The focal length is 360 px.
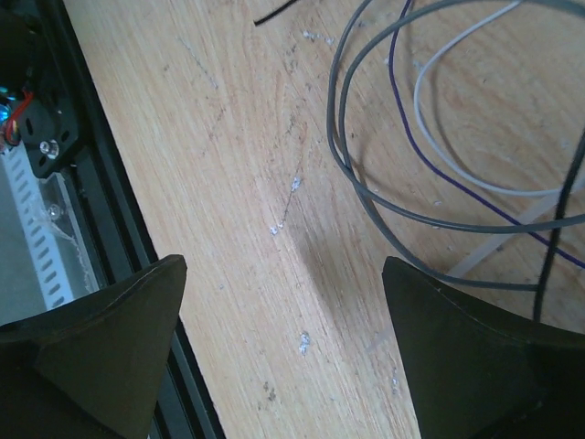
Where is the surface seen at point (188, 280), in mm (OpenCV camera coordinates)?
(-68, 38, 231)

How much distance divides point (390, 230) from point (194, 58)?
0.542 ft

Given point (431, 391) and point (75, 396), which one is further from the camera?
point (431, 391)

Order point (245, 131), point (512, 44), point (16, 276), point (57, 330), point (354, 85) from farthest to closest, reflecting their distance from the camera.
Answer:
point (16, 276)
point (245, 131)
point (354, 85)
point (512, 44)
point (57, 330)

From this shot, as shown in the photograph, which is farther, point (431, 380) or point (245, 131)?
point (245, 131)

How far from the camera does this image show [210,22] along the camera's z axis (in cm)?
22.3

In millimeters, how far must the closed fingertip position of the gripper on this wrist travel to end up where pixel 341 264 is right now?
47

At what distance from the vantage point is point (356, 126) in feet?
0.594

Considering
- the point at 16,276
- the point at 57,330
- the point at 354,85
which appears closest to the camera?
the point at 57,330

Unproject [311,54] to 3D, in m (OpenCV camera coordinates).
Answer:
(0.009, -0.090, 0.192)

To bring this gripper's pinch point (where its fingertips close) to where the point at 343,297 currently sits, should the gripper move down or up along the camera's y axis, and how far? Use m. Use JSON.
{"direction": "down", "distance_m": 0.021}

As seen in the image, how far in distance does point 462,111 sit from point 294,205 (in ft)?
0.304

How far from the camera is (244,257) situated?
0.694 feet

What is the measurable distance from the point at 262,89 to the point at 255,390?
6.88 inches

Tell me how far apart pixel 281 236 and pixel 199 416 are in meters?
0.130

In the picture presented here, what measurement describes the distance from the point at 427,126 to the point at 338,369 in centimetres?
12.8

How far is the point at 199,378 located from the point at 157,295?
0.136 metres

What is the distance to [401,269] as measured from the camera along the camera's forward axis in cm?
13.0

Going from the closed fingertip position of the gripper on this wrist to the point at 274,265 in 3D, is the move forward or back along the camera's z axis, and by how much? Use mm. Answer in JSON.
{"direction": "forward", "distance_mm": 54}

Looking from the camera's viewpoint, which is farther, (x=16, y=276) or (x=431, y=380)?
(x=16, y=276)

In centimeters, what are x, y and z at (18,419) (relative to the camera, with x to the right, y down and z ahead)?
(-4.8, 3.4, 6.2)

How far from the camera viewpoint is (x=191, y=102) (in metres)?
0.230

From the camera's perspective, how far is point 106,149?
265mm

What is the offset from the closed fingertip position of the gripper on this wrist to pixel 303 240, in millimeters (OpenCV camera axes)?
(11, -8, 45)

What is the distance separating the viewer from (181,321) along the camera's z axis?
23.5cm

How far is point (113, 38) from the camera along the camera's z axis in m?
0.265

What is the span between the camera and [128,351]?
0.317 ft
